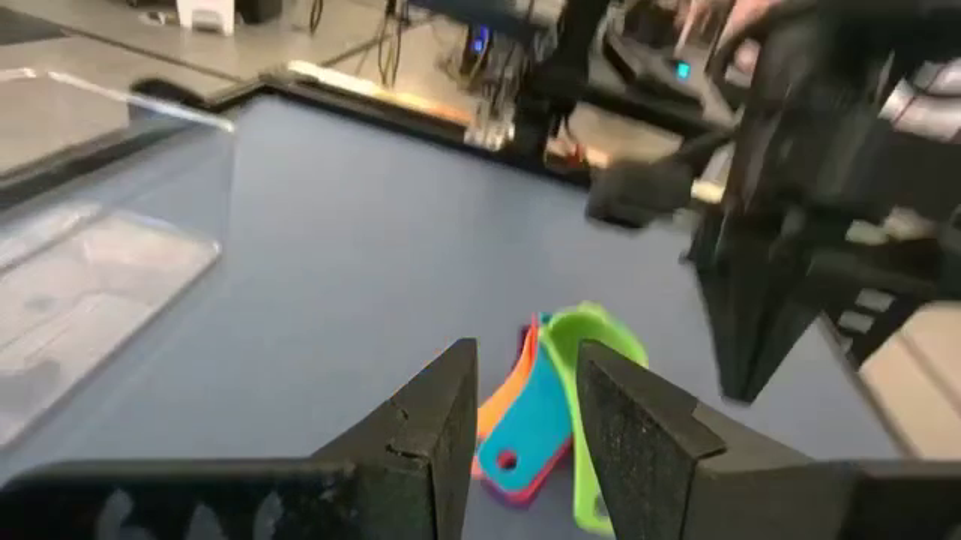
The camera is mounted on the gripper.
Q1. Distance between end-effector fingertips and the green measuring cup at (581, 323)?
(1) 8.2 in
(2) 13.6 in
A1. 1

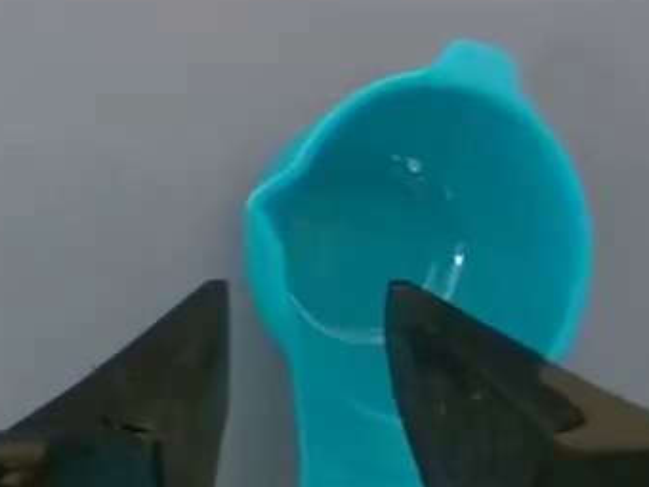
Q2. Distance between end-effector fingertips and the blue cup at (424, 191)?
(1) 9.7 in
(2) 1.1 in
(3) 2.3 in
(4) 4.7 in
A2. 3

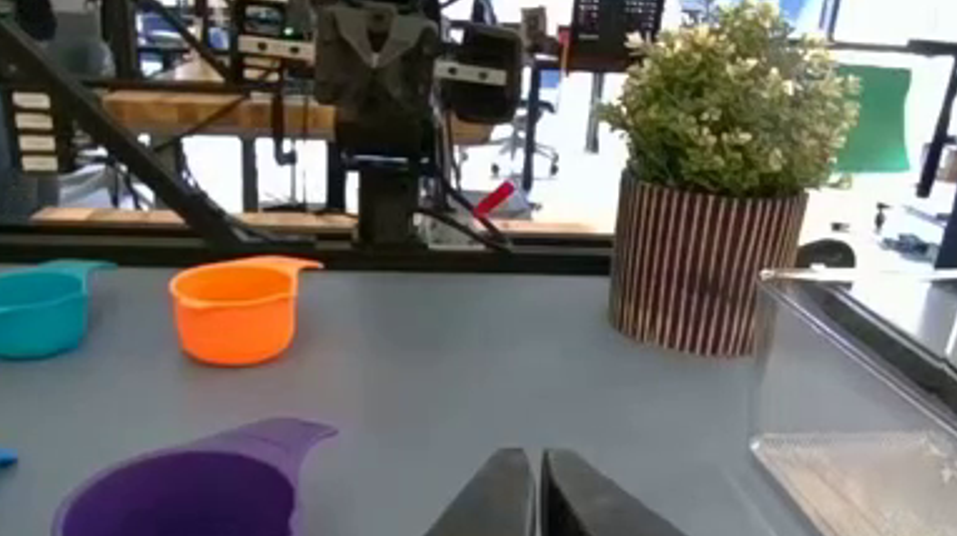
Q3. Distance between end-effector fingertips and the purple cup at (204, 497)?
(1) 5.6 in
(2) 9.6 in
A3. 2

